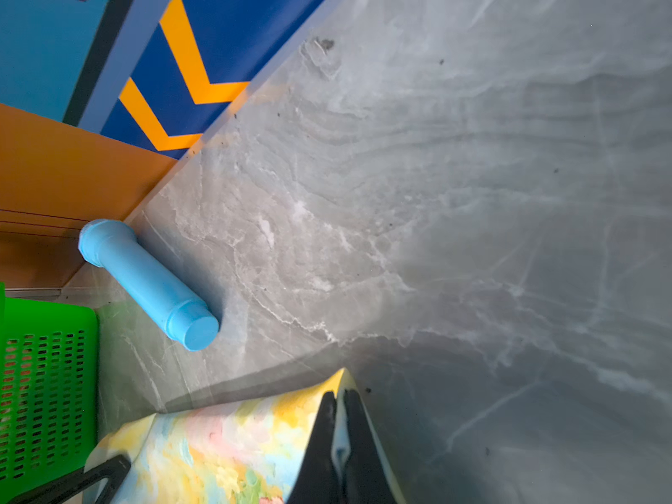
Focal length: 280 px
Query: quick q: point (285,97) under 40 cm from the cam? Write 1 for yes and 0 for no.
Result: 1
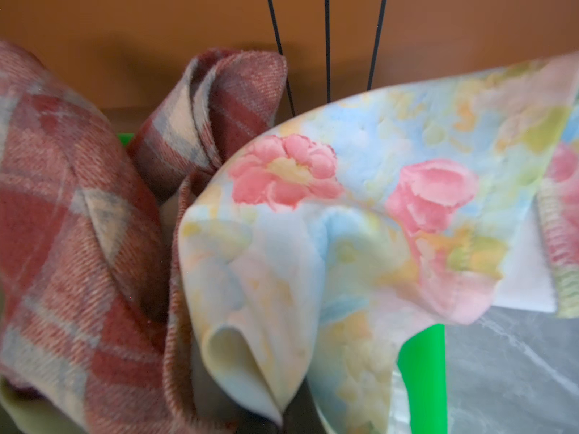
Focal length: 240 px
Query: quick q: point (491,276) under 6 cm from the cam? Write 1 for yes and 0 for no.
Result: 0
